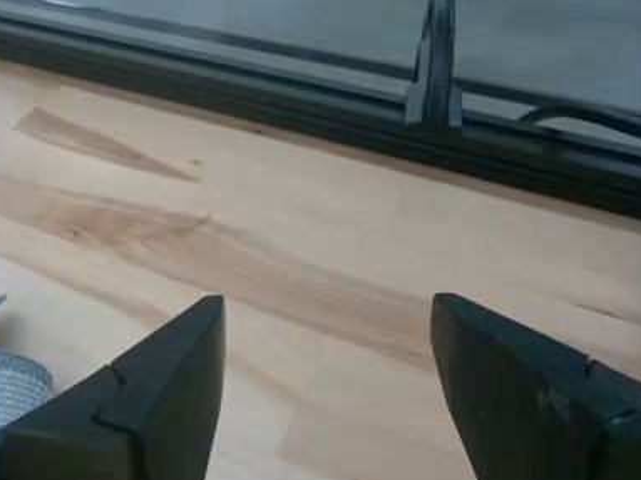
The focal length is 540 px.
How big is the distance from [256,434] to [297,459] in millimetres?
14

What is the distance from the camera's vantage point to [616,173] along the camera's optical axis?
8.63 inches

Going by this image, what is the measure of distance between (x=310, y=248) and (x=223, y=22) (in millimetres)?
2031

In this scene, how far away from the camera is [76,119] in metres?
0.258

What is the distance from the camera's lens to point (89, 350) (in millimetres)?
177

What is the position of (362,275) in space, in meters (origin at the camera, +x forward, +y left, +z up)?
(0.202, -0.015, -0.013)

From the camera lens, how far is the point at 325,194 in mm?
228

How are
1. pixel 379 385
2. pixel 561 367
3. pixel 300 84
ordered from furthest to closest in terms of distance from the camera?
pixel 300 84, pixel 379 385, pixel 561 367

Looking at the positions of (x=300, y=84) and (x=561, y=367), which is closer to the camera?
(x=561, y=367)

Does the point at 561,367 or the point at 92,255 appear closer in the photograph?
the point at 561,367

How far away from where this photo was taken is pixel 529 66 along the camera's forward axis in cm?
181.0

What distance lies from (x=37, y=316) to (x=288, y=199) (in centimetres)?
10.5

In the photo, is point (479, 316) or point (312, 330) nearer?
point (479, 316)

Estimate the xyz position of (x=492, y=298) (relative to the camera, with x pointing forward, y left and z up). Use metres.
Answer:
(0.197, -0.060, -0.020)

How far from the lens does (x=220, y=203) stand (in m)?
0.224

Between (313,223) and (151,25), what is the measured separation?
6.793ft

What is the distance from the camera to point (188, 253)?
0.206 m

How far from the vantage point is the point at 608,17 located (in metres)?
2.035

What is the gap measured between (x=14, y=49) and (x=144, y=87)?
3.54 inches

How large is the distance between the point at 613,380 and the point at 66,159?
23.4 centimetres

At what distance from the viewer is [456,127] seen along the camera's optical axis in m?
0.223

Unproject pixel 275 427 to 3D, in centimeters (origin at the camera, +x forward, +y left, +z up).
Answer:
(16.4, 1.4, -5.6)

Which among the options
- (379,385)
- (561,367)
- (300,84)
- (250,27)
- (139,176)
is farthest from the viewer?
(250,27)
